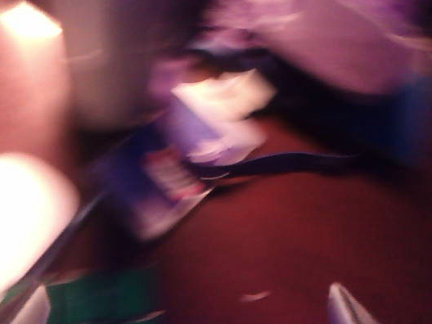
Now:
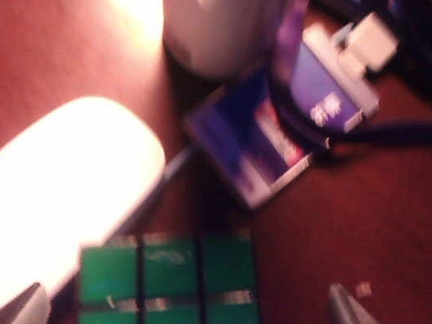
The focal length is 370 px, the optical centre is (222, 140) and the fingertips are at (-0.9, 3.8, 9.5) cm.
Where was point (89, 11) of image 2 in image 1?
[0, 81]
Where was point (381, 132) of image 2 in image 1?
[263, 163]
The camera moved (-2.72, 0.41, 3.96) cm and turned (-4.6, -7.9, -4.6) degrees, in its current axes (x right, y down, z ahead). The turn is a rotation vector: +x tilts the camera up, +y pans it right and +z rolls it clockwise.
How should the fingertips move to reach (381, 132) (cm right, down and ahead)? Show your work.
Same point in image 1: (263, 163)
Lens distortion: small
Without the rotation = (263, 163) rotated by (4.6, 7.9, 4.6) degrees = (315, 139)
Shift in x = 315 - 381 = -66 px
Pixels from centre = 315 - 222 = 93 px
Depth = (focal length * move right - pixels from centre * move ahead) / shift = (370 * (-2.72) - 93 * 3.96) / (-66) = (-1006.4 - 368.28) / (-66) = -1374.68 / (-66) = 20.8 cm
Right of the camera = (x - centre x) * depth / focal length = (381 - 222) * 20.8 / 370 = 8.9 cm
Down from the camera = (y - centre y) * depth / focal length = (132 - 140) * 20.8 / 370 = -0.4 cm
From the fingertips = (right, down, depth) - fingertips = (8.9, -0.4, 20.8) - (-0.9, 3.8, 9.5) = (9.8, -4.2, 11.3) cm
Is that point where the fingertips would close? no
